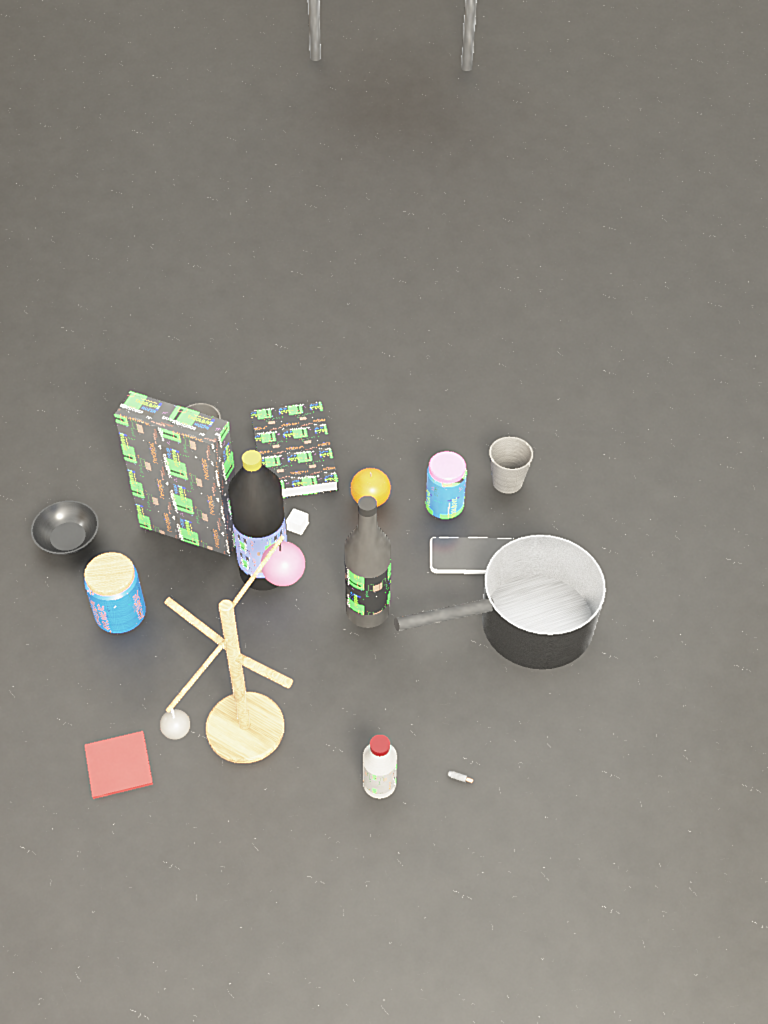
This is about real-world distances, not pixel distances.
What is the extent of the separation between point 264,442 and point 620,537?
2.250 feet

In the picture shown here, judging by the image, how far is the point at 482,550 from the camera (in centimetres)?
234.1

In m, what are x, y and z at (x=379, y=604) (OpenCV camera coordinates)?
(-0.008, 0.156, 2.201)

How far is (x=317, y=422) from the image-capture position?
8.200ft

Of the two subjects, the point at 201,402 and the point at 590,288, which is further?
the point at 590,288

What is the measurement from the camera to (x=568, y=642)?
2141mm

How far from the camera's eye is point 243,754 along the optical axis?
2.085m

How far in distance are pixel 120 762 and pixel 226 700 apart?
19.5cm

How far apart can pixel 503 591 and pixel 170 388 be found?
797 millimetres

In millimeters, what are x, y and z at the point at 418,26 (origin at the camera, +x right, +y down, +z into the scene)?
(89, -1253, 3369)

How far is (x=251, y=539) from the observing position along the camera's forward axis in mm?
2176

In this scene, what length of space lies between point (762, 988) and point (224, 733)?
35.29 inches

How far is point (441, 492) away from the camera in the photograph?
7.641 ft

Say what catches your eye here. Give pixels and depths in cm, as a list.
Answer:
- bottle (367, 568): 210.8 cm
- bowl (64, 527): 237.0 cm

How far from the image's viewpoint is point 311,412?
2515mm

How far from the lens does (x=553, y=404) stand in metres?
2.569

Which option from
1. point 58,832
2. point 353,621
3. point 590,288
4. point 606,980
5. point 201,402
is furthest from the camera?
point 590,288

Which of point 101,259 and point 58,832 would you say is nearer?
point 58,832
